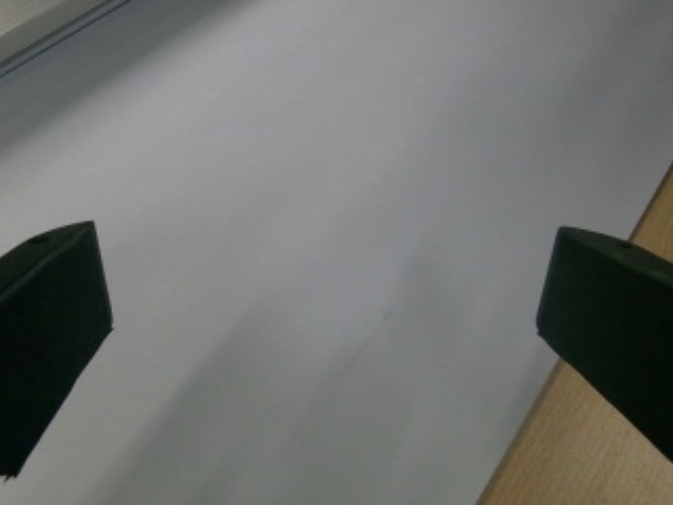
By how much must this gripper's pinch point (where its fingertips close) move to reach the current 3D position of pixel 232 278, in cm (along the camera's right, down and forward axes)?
(-3.2, 0.6, 3.1)

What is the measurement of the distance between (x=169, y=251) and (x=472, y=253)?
0.100 meters

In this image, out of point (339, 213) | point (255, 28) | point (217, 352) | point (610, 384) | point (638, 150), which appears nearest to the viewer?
point (610, 384)

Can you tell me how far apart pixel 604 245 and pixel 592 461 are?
8.3cm

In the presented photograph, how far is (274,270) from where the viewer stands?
0.146 m

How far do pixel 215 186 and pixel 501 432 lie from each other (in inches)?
4.68

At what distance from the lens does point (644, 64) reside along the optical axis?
0.212 meters

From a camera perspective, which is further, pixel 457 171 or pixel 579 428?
pixel 457 171

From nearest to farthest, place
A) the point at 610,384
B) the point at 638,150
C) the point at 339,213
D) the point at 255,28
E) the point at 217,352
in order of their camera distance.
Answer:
the point at 610,384 → the point at 217,352 → the point at 339,213 → the point at 638,150 → the point at 255,28

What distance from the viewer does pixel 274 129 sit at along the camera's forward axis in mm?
178

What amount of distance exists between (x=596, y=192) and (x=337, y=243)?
0.313 ft

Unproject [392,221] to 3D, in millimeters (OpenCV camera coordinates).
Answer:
(18, -10, 159)

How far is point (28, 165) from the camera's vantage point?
0.531 ft

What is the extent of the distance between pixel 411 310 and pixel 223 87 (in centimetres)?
12.2

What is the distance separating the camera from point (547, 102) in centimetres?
19.5

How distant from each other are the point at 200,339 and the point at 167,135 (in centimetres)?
8.7

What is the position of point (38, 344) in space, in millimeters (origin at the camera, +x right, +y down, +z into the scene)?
(-48, 15, 69)

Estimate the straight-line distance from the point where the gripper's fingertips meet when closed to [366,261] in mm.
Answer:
39

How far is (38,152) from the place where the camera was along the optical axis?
0.165 metres

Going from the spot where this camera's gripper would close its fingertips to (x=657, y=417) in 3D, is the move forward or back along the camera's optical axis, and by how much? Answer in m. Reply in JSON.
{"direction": "back", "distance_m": 0.042}

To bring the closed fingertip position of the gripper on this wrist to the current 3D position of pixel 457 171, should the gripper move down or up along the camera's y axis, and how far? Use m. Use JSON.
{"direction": "up", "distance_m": 0.032}

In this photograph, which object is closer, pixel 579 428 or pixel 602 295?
pixel 602 295

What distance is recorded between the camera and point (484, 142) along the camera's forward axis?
18.1 cm

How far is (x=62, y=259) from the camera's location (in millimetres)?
76

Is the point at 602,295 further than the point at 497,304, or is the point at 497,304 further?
the point at 497,304

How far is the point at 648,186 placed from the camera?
0.574 ft

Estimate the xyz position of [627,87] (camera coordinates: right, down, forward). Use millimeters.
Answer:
(121, -69, 203)
